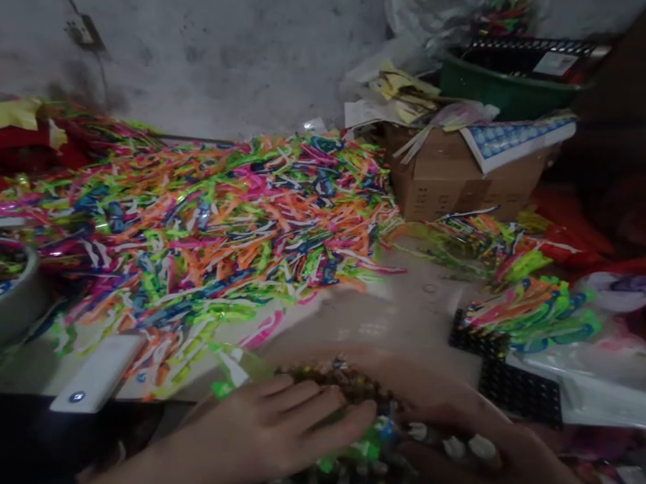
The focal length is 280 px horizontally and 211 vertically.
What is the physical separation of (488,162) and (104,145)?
127.3 centimetres

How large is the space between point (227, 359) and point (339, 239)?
60.2cm

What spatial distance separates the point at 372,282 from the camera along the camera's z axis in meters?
0.648

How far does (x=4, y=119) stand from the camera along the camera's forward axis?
74.2 cm

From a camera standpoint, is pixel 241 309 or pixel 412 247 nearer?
pixel 241 309

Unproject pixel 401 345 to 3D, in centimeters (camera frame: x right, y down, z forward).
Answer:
(14.6, 25.5, 51.0)

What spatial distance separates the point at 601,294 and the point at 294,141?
0.822 metres

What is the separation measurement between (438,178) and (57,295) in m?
1.007

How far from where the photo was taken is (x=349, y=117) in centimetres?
79.3

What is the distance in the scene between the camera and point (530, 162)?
737mm

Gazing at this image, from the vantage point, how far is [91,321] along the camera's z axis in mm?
541

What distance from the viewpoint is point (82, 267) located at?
0.629m

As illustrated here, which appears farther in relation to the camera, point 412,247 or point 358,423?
point 412,247

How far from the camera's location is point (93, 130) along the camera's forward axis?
1.067 meters

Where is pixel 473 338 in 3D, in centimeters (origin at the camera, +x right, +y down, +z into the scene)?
(29.0, 24.9, 53.3)

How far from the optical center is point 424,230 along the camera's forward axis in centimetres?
87.9

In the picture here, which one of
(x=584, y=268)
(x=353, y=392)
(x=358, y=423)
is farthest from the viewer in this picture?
(x=584, y=268)

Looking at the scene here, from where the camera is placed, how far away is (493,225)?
78.7 cm

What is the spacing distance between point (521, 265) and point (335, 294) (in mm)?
463

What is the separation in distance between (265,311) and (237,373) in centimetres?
38.2

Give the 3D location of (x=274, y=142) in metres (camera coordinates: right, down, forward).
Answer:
(-0.140, -0.373, 0.819)

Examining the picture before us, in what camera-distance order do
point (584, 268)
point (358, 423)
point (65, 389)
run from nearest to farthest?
point (358, 423) < point (65, 389) < point (584, 268)

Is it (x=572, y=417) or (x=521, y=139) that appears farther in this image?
(x=521, y=139)
